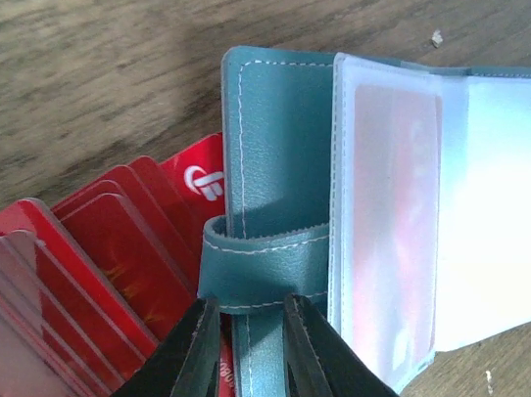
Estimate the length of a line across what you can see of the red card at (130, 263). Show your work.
Physical size: about 1.4 cm
Opposite edges: (110, 280), (156, 243)
Size in pixels = sqrt((156 - 110)^2 + (280 - 243)^2) = 59 px
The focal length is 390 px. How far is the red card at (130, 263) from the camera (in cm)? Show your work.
Distance = focal length * physical size / size in pixels = 390 * 1.4 / 59 = 9.3 cm
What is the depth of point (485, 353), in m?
0.162
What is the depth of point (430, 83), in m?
0.112
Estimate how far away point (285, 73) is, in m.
0.092
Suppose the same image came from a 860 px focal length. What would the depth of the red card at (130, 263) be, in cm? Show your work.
Distance = focal length * physical size / size in pixels = 860 * 1.4 / 59 = 20.4 cm
